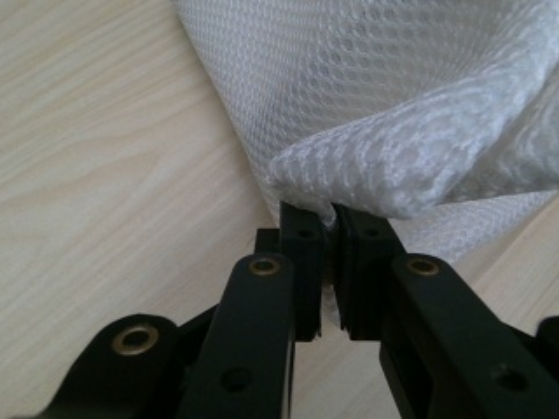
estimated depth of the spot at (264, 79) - 15.2cm.
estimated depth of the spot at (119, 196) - 16.6cm.
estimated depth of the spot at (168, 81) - 19.0cm.
